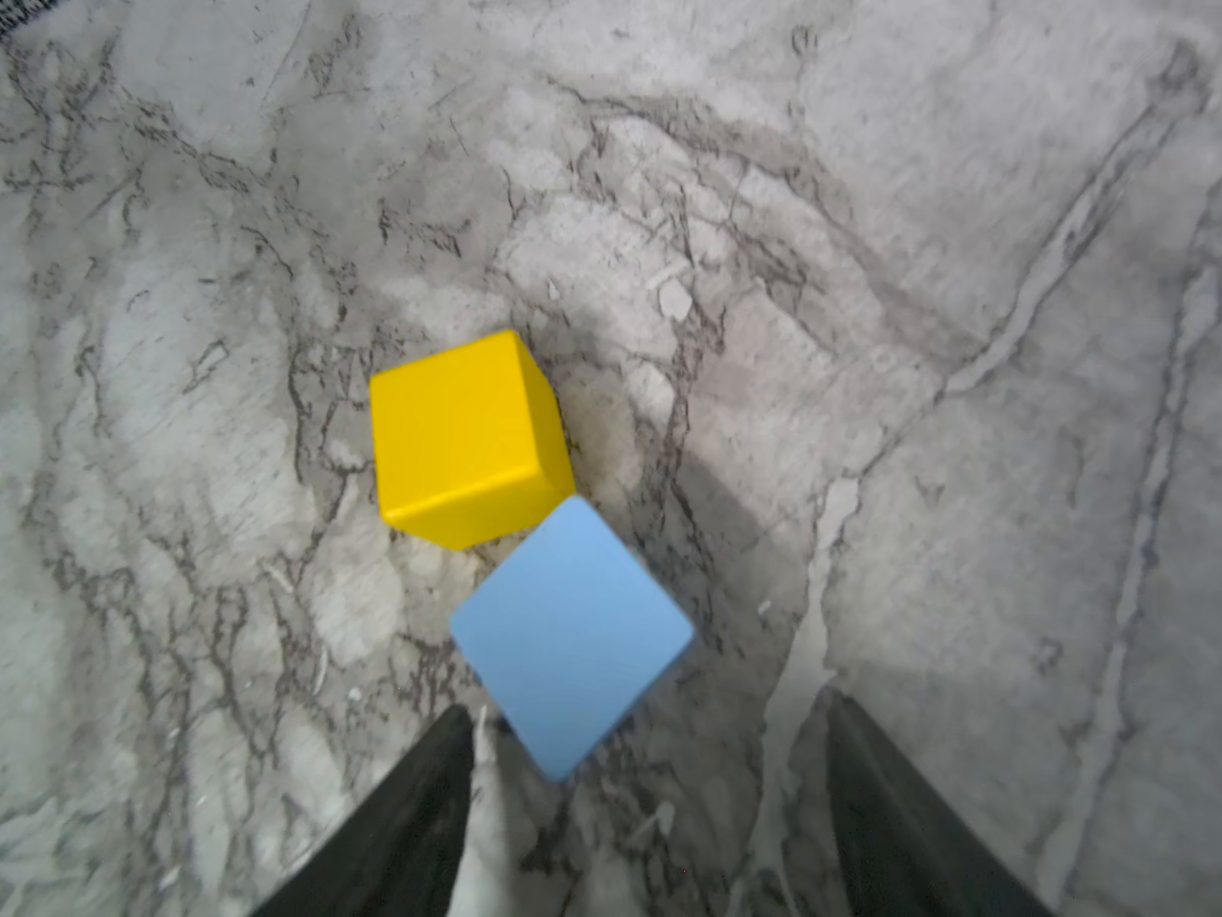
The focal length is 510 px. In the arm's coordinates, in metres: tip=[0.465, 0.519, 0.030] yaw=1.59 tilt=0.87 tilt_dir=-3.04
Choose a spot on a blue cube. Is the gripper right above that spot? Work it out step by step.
Blue cube: pixel (570, 628)
Going straight down, the gripper lands at: (659, 732)
Error right in the picture ≈ -0.012 m
Error up in the picture ≈ 0.016 m
Picture right, in the arm's axes = (cos(yaw), sin(yaw)) = (cos(1.59), sin(1.59)) = (-0.019, 1.000)
Picture up, in the arm's axes = (-sin(yaw), cos(yaw)) = (-1.000, -0.019)
Move = error right × picture right + error up × picture up = -0.012 × (-0.019, 1.000) + 0.016 × (-1.000, -0.019) = (-0.016, -0.012) m
Goal = tip + move = (0.465, 0.519) + (-0.016, -0.012) = (0.449, 0.507) m
Length of the move = √((-0.016)² + (-0.012)²) = 0.02000 m
Lined up (within 0.02 m)? 0.02000 ≥ 0.02, so no
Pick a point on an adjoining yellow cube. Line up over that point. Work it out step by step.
Adjoining yellow cube: pixel (473, 472)
Going straight down, the gripper lands at: (659, 732)
Error right in the picture ≈ -0.031 m
Error up in the picture ≈ 0.042 m
Picture right, in the arm's axes = (cos(yaw), sin(yaw)) = (cos(1.59), sin(1.59)) = (-0.019, 1.000)
Picture up, in the arm's axes = (-sin(yaw), cos(yaw)) = (-1.000, -0.019)
Move = error right × picture right + error up × picture up = -0.031 × (-0.019, 1.000) + 0.042 × (-1.000, -0.019) = (-0.041, -0.032) m
Goal = tip + move = (0.465, 0.519) + (-0.041, -0.032) = (0.424, 0.487) m
Length of the move = √((-0.041)² + (-0.032)²) = 0.052 m
Lined up before the move (within 0.02 m)? 0.052 ≥ 0.02, so no
